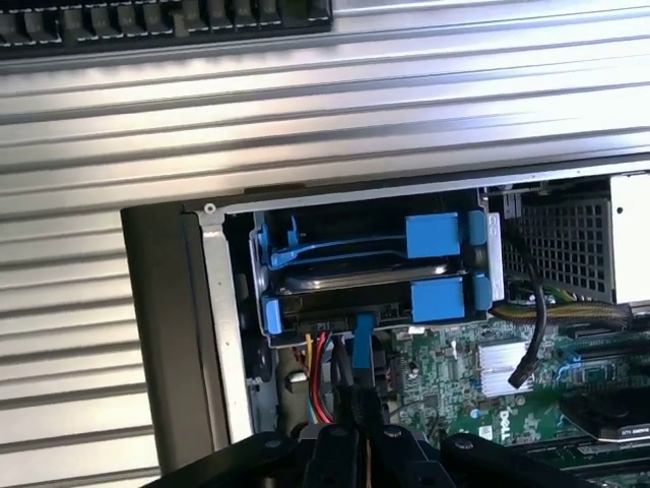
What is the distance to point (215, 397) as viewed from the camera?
0.185 meters

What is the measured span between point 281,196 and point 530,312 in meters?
0.191

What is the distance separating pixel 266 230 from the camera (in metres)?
0.228

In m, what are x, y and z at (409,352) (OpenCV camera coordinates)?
(0.074, 0.090, 0.345)

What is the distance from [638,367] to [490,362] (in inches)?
5.60

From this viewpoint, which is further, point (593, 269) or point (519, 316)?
point (519, 316)

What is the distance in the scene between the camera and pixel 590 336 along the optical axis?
0.345m

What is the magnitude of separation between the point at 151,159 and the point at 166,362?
0.223 metres

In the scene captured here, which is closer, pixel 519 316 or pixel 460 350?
pixel 519 316

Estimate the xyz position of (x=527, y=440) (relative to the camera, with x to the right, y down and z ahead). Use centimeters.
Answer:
(18.3, 17.3, 35.6)

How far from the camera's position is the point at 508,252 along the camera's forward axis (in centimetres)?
29.5

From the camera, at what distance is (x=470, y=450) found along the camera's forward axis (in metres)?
0.094

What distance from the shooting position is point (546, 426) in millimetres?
356

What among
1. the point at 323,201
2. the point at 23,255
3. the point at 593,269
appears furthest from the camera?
the point at 23,255

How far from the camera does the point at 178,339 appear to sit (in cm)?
18.1

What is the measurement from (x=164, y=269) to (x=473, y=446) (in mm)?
141

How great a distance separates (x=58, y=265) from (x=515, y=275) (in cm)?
37.9

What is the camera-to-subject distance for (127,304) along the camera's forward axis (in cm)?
35.4

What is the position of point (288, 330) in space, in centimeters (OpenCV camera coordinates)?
(-1.8, 4.1, 20.2)

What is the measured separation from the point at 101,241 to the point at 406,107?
0.965 feet

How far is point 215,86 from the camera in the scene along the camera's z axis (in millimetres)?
343

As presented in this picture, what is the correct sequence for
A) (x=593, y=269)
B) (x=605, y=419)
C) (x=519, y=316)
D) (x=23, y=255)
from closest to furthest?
(x=593, y=269) → (x=519, y=316) → (x=605, y=419) → (x=23, y=255)
